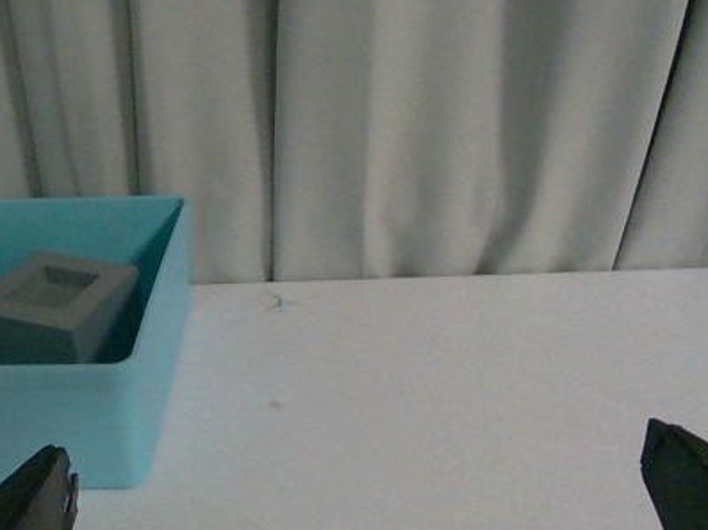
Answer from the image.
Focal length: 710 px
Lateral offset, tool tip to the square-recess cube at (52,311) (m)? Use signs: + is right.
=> -0.155
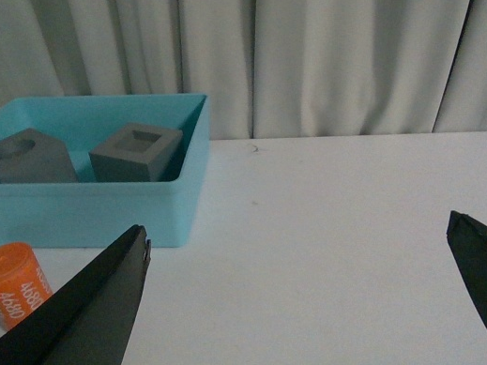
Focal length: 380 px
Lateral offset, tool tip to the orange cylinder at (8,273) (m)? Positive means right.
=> -0.220
